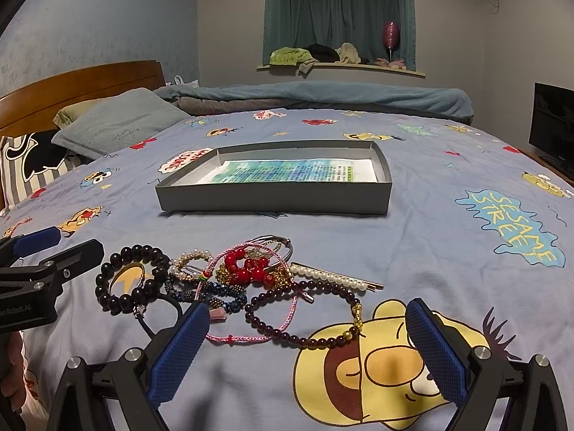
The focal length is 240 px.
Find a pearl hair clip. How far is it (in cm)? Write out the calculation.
Location: (298, 268)
Endpoints: (289, 267), (380, 290)
Span in pixels = sqrt((380 - 289)^2 + (290 - 267)^2) = 94 px
Actual span ≈ 6.8 cm
Distance from the camera = focal length * actual span / span in pixels = 240 * 6.8 / 94 = 17.4 cm
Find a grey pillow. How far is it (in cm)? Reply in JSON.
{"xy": [121, 121], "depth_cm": 76.5}
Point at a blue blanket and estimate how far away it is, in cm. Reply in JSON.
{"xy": [452, 103], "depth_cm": 94.7}
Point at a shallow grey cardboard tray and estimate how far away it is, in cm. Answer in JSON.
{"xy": [278, 196], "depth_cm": 25.6}
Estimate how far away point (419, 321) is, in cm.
9.5
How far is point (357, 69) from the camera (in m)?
1.89
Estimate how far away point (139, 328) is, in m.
0.15
